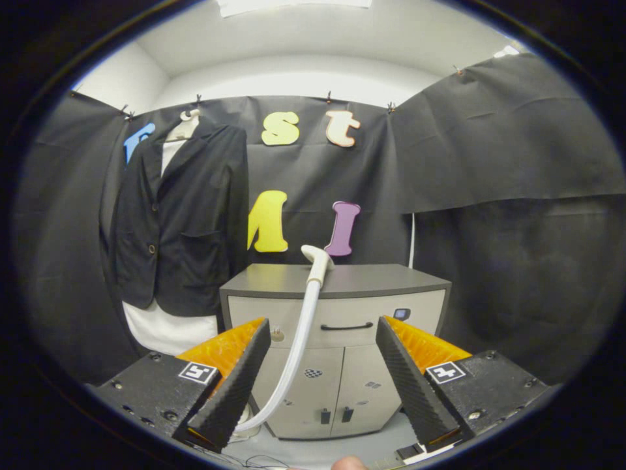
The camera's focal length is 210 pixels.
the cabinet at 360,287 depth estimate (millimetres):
450
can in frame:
N
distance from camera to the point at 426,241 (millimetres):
900
